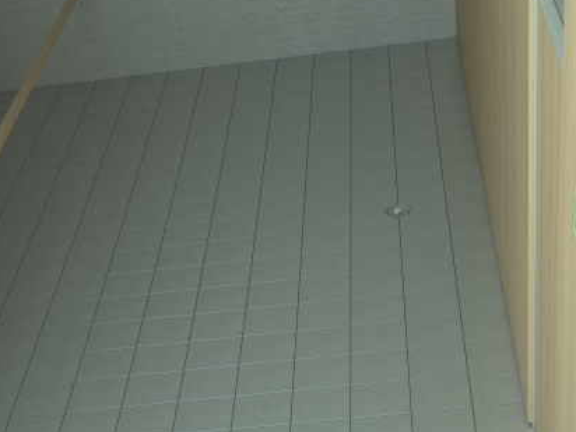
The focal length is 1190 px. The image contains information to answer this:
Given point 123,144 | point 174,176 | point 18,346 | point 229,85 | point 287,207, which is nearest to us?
point 18,346

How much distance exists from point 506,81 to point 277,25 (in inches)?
205

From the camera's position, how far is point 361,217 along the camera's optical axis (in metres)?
8.53

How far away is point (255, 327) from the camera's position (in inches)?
291

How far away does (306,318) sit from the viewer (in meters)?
7.40

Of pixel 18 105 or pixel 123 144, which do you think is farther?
pixel 123 144

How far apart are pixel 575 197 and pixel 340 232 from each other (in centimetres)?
434

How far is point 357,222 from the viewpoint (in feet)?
27.8

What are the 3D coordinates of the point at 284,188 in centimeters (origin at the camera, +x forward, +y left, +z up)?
(913, 2, 18)

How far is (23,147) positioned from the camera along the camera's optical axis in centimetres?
1054

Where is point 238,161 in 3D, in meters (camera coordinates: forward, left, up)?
(9.68, 0.37, 0.37)

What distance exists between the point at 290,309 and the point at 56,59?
4.96 meters

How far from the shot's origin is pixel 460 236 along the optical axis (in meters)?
8.08

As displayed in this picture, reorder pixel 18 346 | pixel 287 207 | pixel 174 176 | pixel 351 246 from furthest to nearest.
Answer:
pixel 174 176 > pixel 287 207 > pixel 351 246 > pixel 18 346

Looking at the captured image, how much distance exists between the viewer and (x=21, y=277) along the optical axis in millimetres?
8421

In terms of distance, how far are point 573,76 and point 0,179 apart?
673 centimetres

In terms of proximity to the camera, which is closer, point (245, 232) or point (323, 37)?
point (245, 232)

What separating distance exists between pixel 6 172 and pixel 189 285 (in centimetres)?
274

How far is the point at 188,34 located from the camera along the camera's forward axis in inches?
454

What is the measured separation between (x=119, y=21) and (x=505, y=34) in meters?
5.70

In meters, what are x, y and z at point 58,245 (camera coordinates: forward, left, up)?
(8.79, 1.59, -0.21)

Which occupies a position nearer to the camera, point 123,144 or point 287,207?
point 287,207

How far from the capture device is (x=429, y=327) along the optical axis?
23.3 ft
